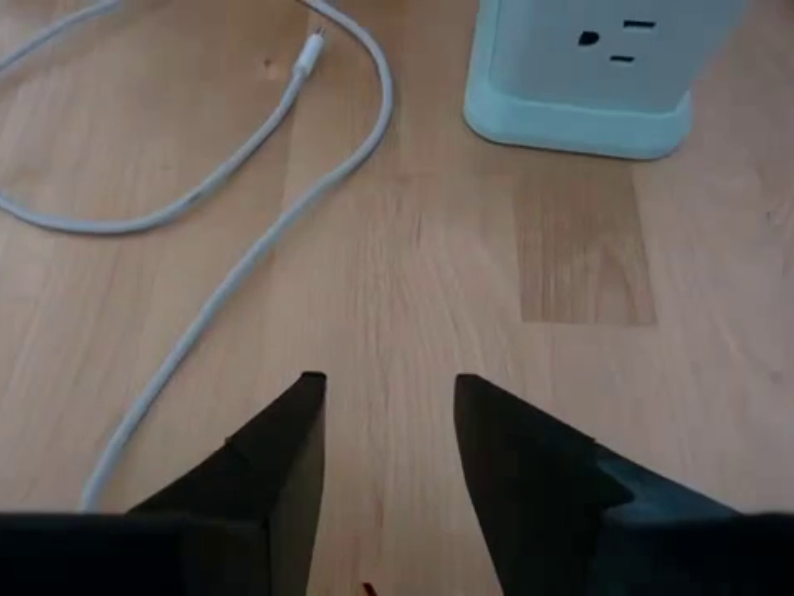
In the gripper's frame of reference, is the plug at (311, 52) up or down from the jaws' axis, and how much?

Up by 7.9 centimetres

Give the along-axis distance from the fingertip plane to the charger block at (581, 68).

Approx. 9.8 centimetres

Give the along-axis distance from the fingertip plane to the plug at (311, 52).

Approx. 16.0 centimetres

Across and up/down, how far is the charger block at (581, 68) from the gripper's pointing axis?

Right by 7.1 centimetres, up by 6.8 centimetres

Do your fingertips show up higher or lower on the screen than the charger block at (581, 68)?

Lower

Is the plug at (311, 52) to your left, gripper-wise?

Yes

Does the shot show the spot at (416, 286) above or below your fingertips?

Above

